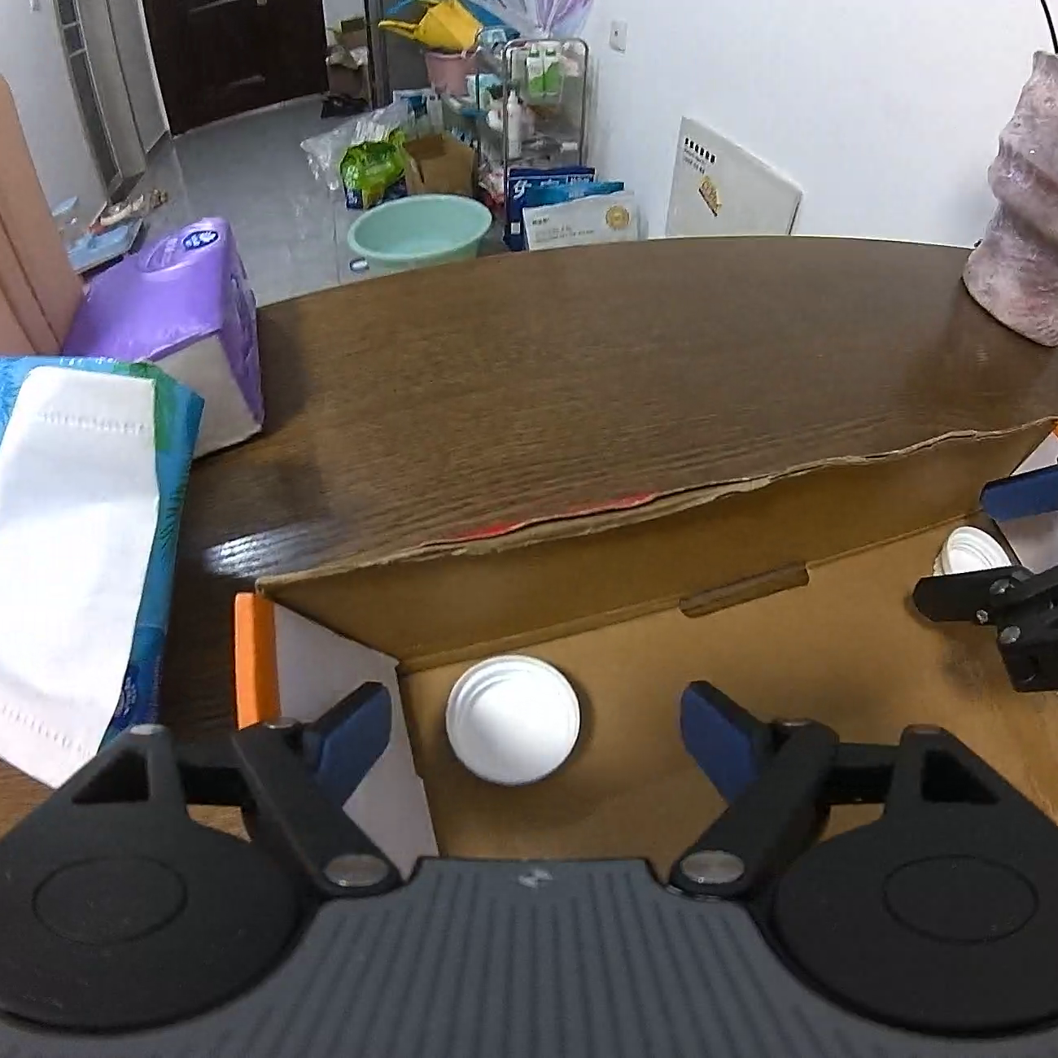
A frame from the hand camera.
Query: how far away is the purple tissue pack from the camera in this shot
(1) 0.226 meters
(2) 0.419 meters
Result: 1
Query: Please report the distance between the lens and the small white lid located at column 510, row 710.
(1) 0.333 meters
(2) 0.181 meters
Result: 2
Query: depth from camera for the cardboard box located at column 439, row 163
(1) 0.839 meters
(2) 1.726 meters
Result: 2
